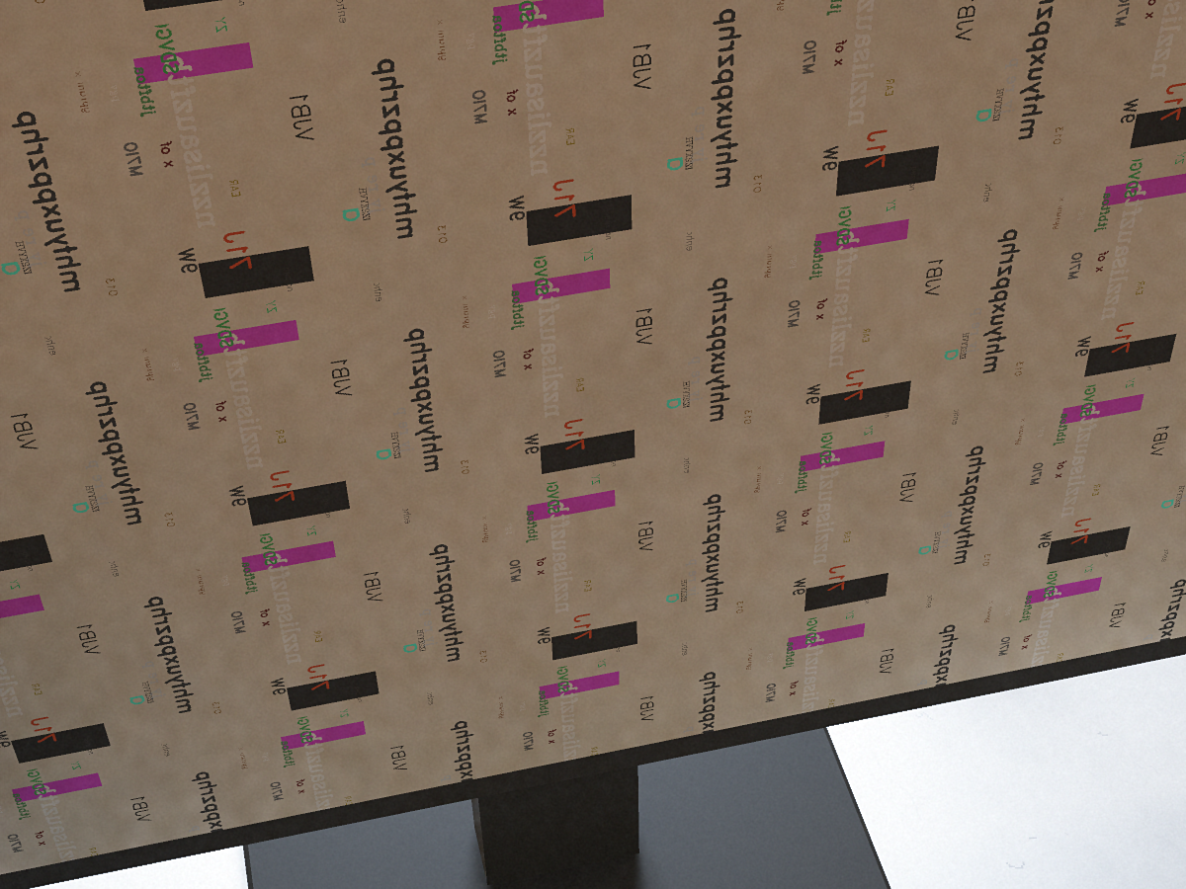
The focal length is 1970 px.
The point at [191, 860] lies at roughly 28.2 in from the camera.
The point at [96, 587] lies at roughly 21.2 in from the camera.
The point at [247, 367] lies at roughly 19.6 in from the camera.
The point at [127, 839] lies at roughly 24.2 in from the camera.
The point at [275, 181] lies at roughly 18.2 in from the camera.
The point at [771, 505] lies at roughly 22.7 in from the camera.
The real-world distance between the point at [275, 181] and the point at [96, 587] is approximately 5.5 in.
